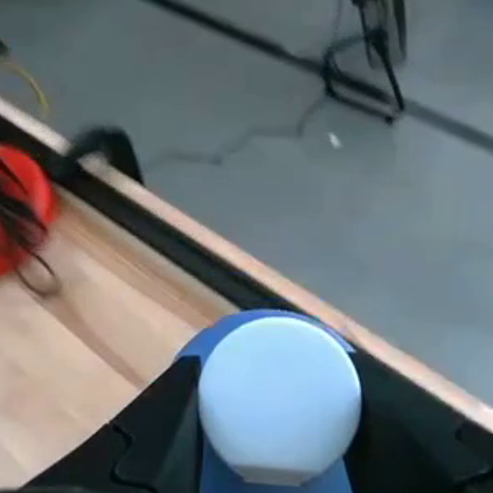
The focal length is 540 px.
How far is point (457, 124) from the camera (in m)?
1.71
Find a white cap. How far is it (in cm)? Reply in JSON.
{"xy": [277, 378], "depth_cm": 8.7}
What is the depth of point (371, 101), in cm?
177.6
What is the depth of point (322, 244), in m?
1.47
